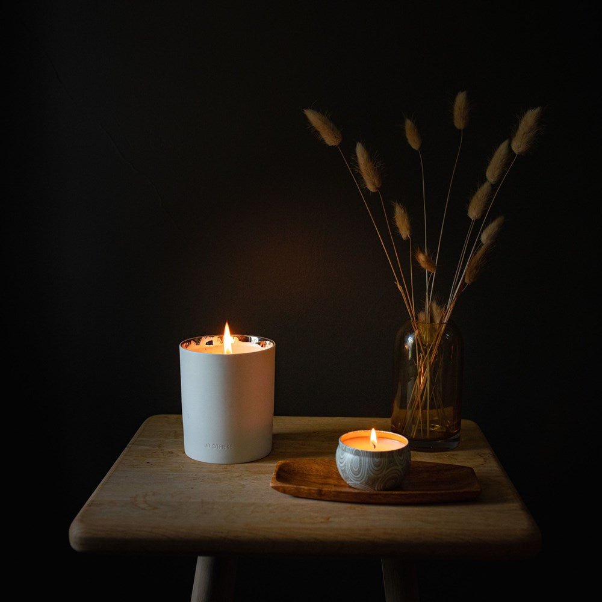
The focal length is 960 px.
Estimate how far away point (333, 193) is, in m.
1.069
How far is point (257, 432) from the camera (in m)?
0.939
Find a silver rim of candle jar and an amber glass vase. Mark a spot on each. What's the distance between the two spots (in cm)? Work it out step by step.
Silver rim of candle jar: at (241, 338), depth ≈ 100.4 cm
Amber glass vase: at (428, 385), depth ≈ 96.6 cm
Gap in the image plane ≈ 19.6 cm
Depth gap = 100.4 - 96.6 = 3.8 cm
Total distance = √(gap in the image plane² + depth gap²) = √(19.6² + 3.8²) = 20.0 cm
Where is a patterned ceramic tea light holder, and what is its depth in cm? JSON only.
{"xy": [373, 459], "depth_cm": 85.5}
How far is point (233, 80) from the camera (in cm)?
105.5
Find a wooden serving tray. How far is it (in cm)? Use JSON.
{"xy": [411, 492], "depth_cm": 85.5}
